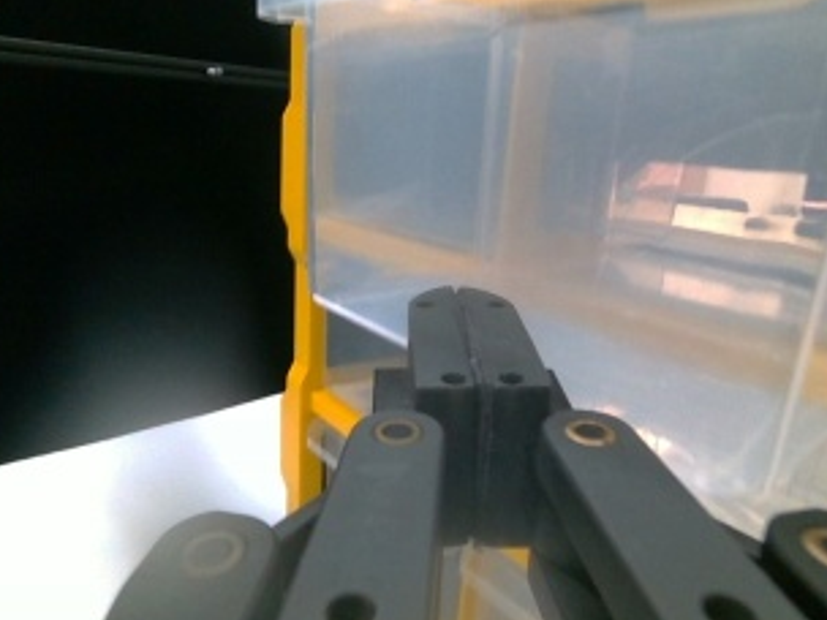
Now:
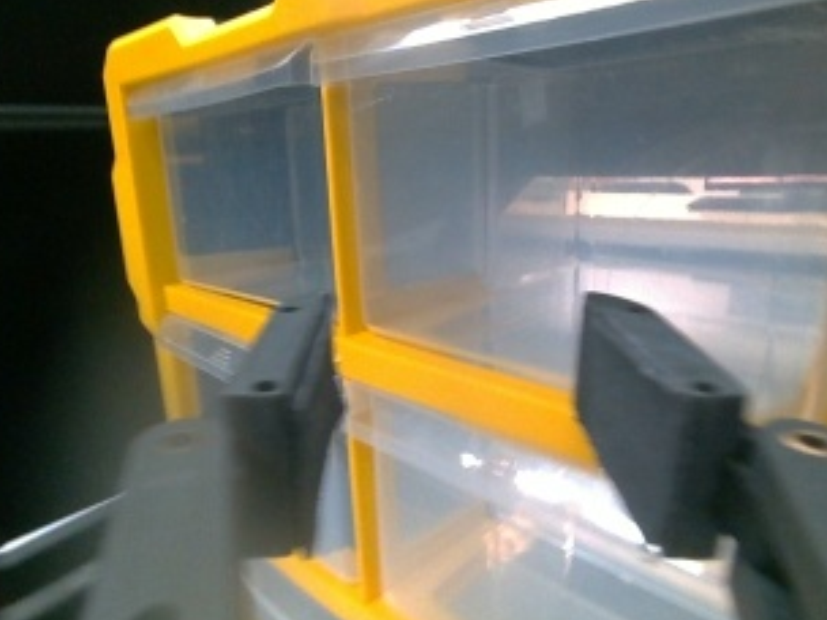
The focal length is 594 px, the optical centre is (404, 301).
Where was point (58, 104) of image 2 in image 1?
[167, 56]
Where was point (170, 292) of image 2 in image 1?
[323, 224]
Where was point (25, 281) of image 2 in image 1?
[118, 219]
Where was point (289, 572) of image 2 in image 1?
hidden
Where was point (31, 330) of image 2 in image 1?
[117, 265]
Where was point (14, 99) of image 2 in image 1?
[129, 47]
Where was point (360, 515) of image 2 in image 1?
hidden
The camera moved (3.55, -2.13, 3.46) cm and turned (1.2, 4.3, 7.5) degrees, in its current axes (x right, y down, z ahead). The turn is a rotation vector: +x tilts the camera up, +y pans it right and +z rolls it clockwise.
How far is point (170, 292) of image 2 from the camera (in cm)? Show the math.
Same point in image 1: (323, 224)
Lens distortion: small
Without the rotation = (323, 224) rotated by (-1.2, -4.3, -7.5) degrees = (269, 250)
Parallax in x = 269 - 170 = 99 px
Pixels from centre = 269 - 404 = -135 px
Depth = (focal length * move right - pixels from centre * move ahead) / parallax = (594 * 3.55 - (-135) * 3.46) / 99 = (2108.7 - (-467.1)) / 99 = 2575.8 / 99 = 26.0 cm
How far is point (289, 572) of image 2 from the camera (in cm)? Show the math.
Same point in image 1: hidden, so can't triangulate
Estimated depth ≈ 22.6 cm
